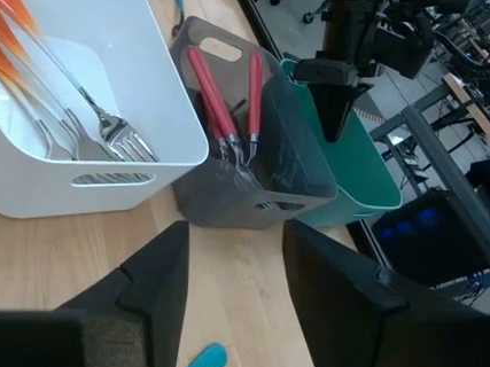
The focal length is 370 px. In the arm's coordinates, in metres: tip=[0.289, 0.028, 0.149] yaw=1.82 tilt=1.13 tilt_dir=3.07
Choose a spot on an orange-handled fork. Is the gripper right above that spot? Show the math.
Orange-handled fork: at (124, 140)
Where the gripper would land: (61, 346)
Gap right in the picture ≈ 0.010 m
Gap up in the picture ≈ 0.152 m
Picture right, in the arm's axes = (cos(yaw), sin(yaw)) = (cos(1.82), sin(1.82)) = (-0.247, 0.969)
Picture up, in the arm's axes = (-sin(yaw), cos(yaw)) = (-0.969, -0.247)
Move = gap right * picture right + gap up * picture up = 0.010 * (-0.247, 0.969) + 0.152 * (-0.969, -0.247) = (-0.150, -0.028) m
New position = tip + move = (0.289, 0.028) + (-0.150, -0.028) = (0.139, 0.000) m
Distance to move = sqrt((-0.150)^2 + (-0.028)^2) = 0.153 m
Lined up (within 0.02 m)? 0.153 >= 0.02, so no
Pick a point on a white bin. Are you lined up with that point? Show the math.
White bin: at (99, 23)
Where the gripper would land: (61, 346)
Gap right in the picture ≈ -0.038 m (measured in the arm's xy plane; from this camera angle, the point appears right of the landing spot)
Gap up in the picture ≈ 0.263 m
Picture right, in the arm's axes = (cos(yaw), sin(yaw)) = (cos(1.82), sin(1.82)) = (-0.247, 0.969)
Picture up, in the arm's axes = (-sin(yaw), cos(yaw)) = (-0.969, -0.247)
Move = gap right * picture right + gap up * picture up = -0.038 * (-0.247, 0.969) + 0.263 * (-0.969, -0.247) = (-0.245, -0.102) m
New position = tip + move = (0.289, 0.028) + (-0.245, -0.102) = (0.044, -0.074) m
Distance to move = sqrt((-0.245)^2 + (-0.102)^2) = 0.265 m
Lined up (within 0.02 m)? 0.265 >= 0.02, so no
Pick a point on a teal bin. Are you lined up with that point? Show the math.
Teal bin: at (370, 193)
Where the gripper would land: (61, 346)
Gap right in the picture ≈ 0.334 m
Gap up in the picture ≈ 0.218 m
Picture right, in the arm's axes = (cos(yaw), sin(yaw)) = (cos(1.82), sin(1.82)) = (-0.247, 0.969)
Picture up, in the arm's axes = (-sin(yaw), cos(yaw)) = (-0.969, -0.247)
Move = gap right * picture right + gap up * picture up = 0.334 * (-0.247, 0.969) + 0.218 * (-0.969, -0.247) = (-0.294, 0.270) m
New position = tip + move = (0.289, 0.028) + (-0.294, 0.270) = (-0.005, 0.298) m
Distance to move = sqrt((-0.294)^2 + 0.270^2) = 0.399 m
Lined up (within 0.02 m)? 0.399 >= 0.02, so no
